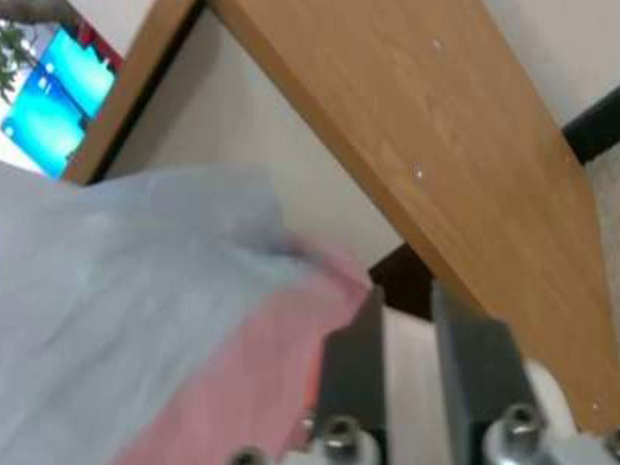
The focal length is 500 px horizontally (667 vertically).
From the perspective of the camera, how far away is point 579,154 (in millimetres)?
617

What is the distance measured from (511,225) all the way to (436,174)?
99 millimetres

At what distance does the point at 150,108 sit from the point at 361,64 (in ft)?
0.41

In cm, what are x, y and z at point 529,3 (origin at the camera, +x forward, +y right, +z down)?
(54.9, 24.8, -19.5)

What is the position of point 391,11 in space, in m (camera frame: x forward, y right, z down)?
(0.368, 0.061, -0.121)

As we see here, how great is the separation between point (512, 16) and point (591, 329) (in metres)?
0.28

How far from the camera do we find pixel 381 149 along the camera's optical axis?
0.30m

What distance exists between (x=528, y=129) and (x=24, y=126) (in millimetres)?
5648

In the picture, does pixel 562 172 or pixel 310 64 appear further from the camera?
pixel 562 172

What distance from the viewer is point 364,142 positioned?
0.941ft

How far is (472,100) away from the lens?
418 millimetres

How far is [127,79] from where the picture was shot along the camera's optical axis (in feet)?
0.90

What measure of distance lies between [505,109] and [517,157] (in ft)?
0.14

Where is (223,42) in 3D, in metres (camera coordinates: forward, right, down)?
(0.263, -0.042, -0.071)

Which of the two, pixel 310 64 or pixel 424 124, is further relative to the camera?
pixel 424 124

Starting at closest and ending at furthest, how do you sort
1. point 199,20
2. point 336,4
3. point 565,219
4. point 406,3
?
point 199,20
point 336,4
point 406,3
point 565,219

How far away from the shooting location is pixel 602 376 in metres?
0.41

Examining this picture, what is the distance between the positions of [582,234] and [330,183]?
1.147ft

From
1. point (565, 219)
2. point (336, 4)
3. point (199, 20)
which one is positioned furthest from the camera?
point (565, 219)

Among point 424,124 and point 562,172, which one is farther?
point 562,172

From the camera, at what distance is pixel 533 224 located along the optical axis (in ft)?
1.38

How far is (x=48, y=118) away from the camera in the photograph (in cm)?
531.7

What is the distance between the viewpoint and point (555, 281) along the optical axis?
0.41m
